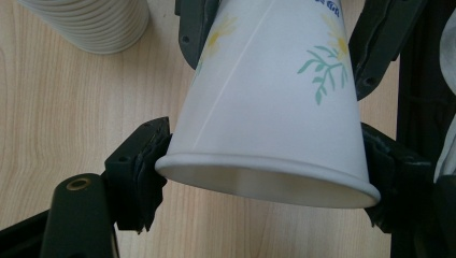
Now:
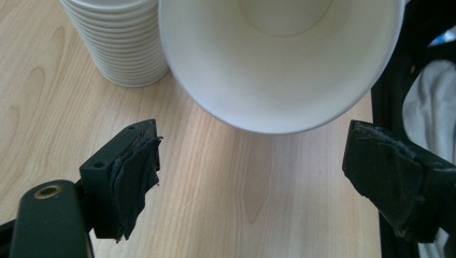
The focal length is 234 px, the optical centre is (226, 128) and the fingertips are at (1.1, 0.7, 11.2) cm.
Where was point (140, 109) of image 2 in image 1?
[123, 79]
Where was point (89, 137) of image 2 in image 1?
[75, 120]
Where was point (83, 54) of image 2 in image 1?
[39, 17]
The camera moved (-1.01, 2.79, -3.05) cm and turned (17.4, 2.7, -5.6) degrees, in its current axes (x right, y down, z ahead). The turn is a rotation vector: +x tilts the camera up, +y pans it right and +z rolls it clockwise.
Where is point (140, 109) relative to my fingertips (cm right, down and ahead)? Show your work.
Same point in image 1: (123, 79)
Lens distortion: small
Without the rotation = (123, 79) rotated by (-17.4, -2.7, 5.6) degrees = (114, 140)
Shift in y = 140 − 109 = 31 px
Pixels from centre = 140 − 128 = 12 px
Depth = (focal length × move down − pixels from centre × move ahead) ÷ shift = (234 × 2.79 − 12 × (-3.05)) ÷ 31 = (652.86 − (-36.6)) ÷ 31 = 689.46 ÷ 31 = 22.2 cm
Right of the camera = (x − centre x) × depth ÷ focal length = (140 − 226) × 22.2 ÷ 234 = -8.2 cm
Down from the camera = (y − centre y) × depth ÷ focal length = (109 − 128) × 22.2 ÷ 234 = -1.8 cm
From the fingertips = (right, down, depth) − fingertips = (-8.2, -1.8, 22.2) − (1.1, 0.7, 11.2) = (-9.3, -2.5, 11.0) cm
Between the fingers? no
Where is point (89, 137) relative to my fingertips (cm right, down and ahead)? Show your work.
Same point in image 1: (75, 120)
Lens distortion: small
Without the rotation = (75, 120) rotated by (-17.4, -2.7, 5.6) degrees = (52, 177)
Shift in y = 177 − 137 = 40 px
Pixels from centre = 177 − 128 = 49 px
Depth = (focal length × move down − pixels from centre × move ahead) ÷ shift = (234 × 2.79 − 49 × (-3.05)) ÷ 40 = (652.86 − (-149.45)) ÷ 40 = 802.31 ÷ 40 = 20.1 cm
Right of the camera ≈ -11.9 cm
Down from the camera ≈ 0.7 cm
From the fingertips = (right, down, depth) − fingertips = (-11.9, 0.7, 20.1) − (1.1, 0.7, 11.2) = (-13.0, 0.0, 8.9) cm
Between the fingers? no
